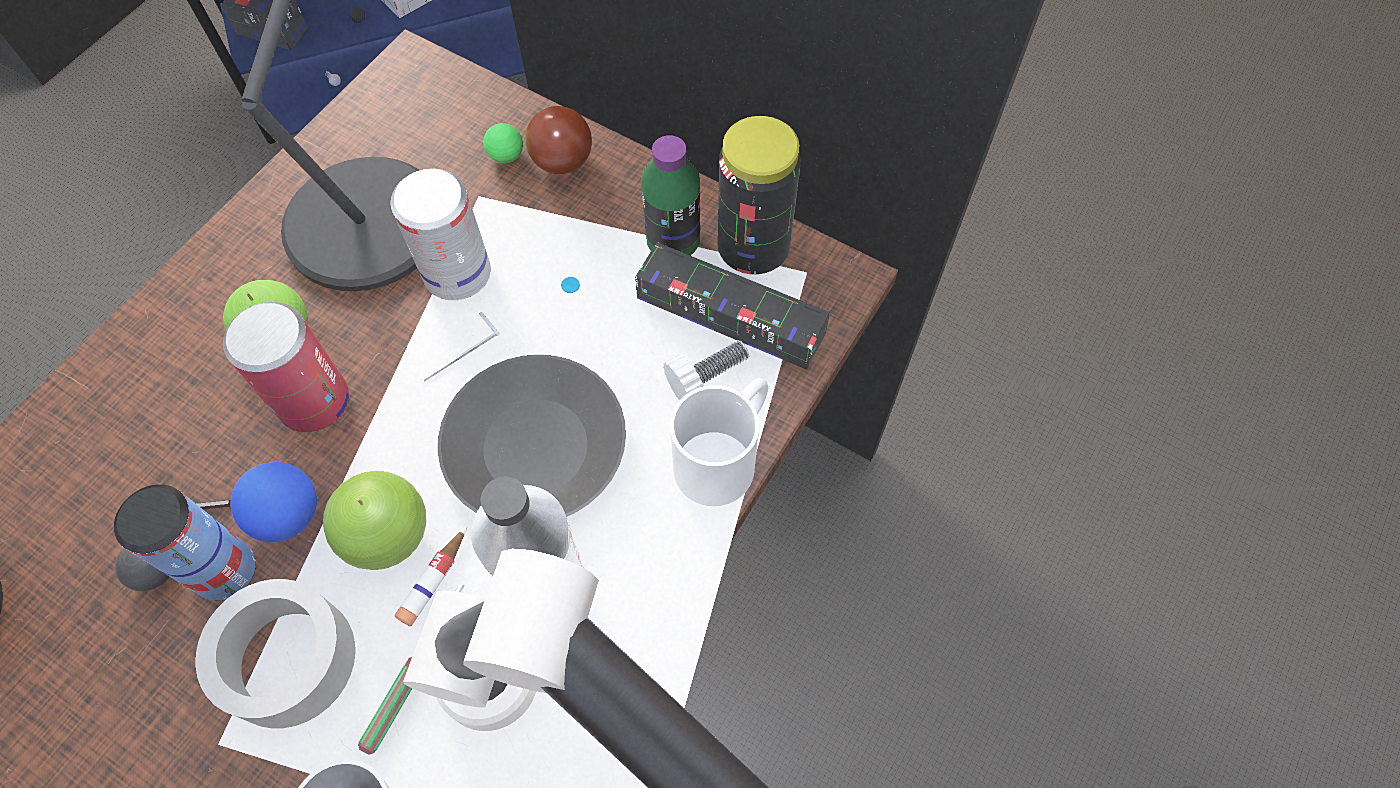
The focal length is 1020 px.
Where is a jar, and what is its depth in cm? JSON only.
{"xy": [757, 194], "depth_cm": 87.4}
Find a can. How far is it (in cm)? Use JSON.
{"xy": [184, 542], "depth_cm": 74.7}
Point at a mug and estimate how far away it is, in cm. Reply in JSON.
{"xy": [716, 438], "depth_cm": 90.7}
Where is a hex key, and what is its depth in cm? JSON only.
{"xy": [469, 350], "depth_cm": 94.9}
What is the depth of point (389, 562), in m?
0.820
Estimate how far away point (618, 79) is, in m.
1.314
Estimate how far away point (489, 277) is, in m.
0.985
